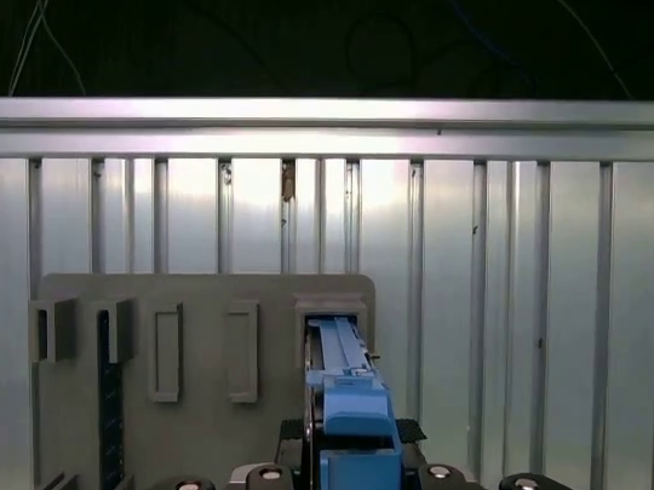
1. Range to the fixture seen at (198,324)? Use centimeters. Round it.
29
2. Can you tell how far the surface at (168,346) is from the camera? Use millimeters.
283
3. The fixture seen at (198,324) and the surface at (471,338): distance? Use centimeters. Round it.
17
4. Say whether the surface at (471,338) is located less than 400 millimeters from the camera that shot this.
yep
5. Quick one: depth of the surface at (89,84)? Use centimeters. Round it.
113
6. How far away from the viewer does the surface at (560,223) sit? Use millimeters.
304
